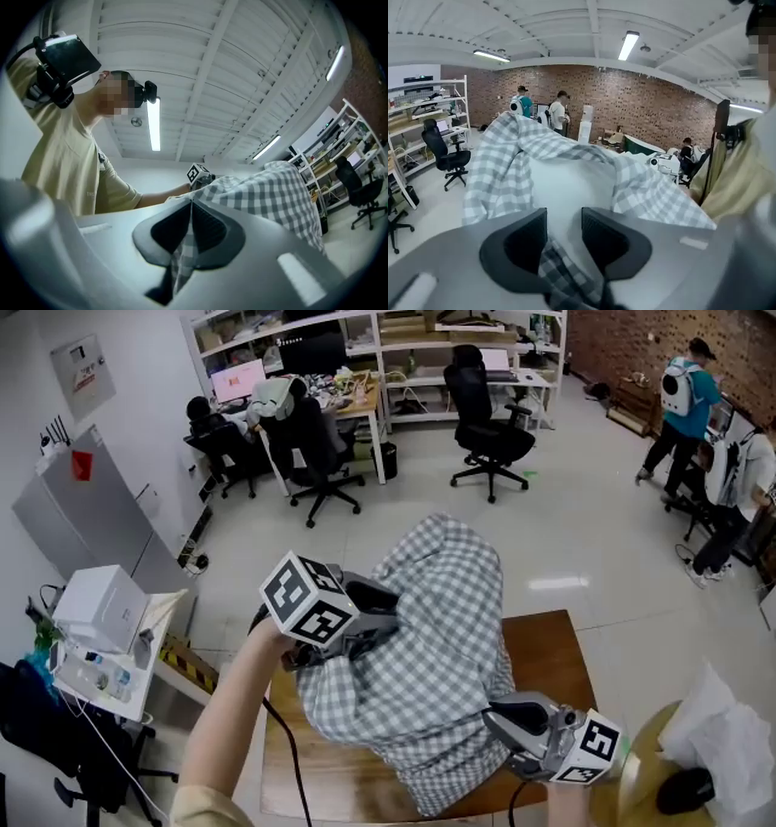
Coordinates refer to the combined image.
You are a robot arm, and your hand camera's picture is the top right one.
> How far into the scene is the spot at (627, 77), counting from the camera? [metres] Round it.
Somewhere near 2.59 m.
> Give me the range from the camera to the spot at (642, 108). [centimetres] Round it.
Estimated at 282 cm.
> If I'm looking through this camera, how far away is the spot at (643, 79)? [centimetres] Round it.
The camera is 259 cm from the spot at (643, 79).
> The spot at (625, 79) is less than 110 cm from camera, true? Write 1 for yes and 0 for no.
0
